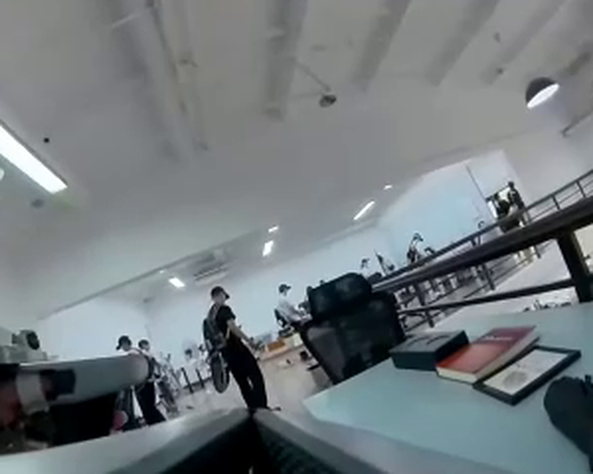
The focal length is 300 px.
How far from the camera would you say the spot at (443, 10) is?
3.32 m
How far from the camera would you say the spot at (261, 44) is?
2.88 m
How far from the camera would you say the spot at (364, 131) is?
4.33 m
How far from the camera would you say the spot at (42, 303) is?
2.85 m
